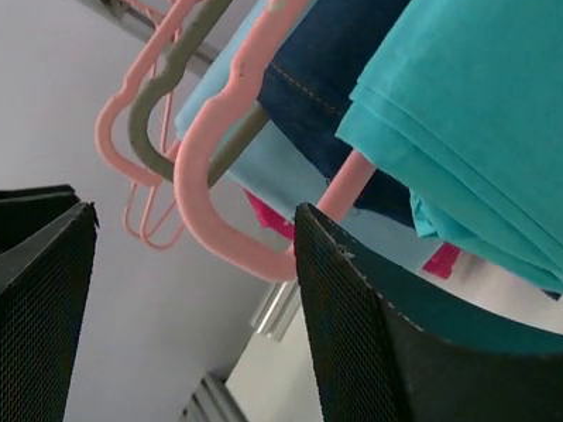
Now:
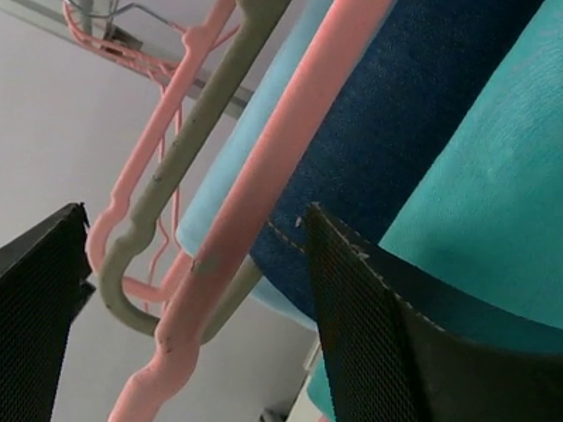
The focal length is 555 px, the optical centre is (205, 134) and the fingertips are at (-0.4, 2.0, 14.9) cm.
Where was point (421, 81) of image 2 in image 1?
out of view
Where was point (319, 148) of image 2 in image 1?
[326, 7]
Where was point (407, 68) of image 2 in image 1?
out of view
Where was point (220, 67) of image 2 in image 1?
out of view
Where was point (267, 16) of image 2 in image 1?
out of view
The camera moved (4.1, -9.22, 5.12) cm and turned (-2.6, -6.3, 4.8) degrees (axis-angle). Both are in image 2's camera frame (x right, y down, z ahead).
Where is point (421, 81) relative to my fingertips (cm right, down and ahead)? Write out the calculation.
Match in image 1: out of view, so can't triangulate
Depth ~ 20.4 cm
Right of the camera = (x - centre x) * depth / focal length = (421 - 205) * 20.4 / 555 = 7.9 cm
Down from the camera = (y - centre y) * depth / focal length = (81 - 134) * 20.4 / 555 = -1.9 cm
Offset = (right, down, depth) - fingertips = (7.9, -1.9, 20.4) - (-0.4, 2.0, 14.9) = (8.3, -3.9, 5.5) cm
Between the fingers? no
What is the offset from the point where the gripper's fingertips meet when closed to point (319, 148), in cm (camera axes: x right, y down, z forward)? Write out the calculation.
Match in image 1: (326, 7)
Lens distortion: small
Corrected for the turn = (326, 7) rotated by (2.6, 6.3, -4.8) degrees = (381, -37)
Disparity in y = -37 - 148 = -185 px
Pixels from centre = -37 - 134 = -171 px
Depth = (focal length * move down - pixels from centre * move ahead) / disparity = (555 * (-9.22) - (-171) * 5.12) / (-185) = (-5117.1 - (-875.52)) / (-185) = -4241.58 / (-185) = 22.9 cm
Right of the camera = (x - centre x) * depth / focal length = (319 - 205) * 22.9 / 555 = 4.7 cm
Down from the camera = (y - centre y) * depth / focal length = (148 - 134) * 22.9 / 555 = 0.6 cm
Offset = (right, down, depth) - fingertips = (4.7, 0.6, 22.9) - (-0.4, 2.0, 14.9) = (5.1, -1.4, 8.0) cm
Between the fingers? no
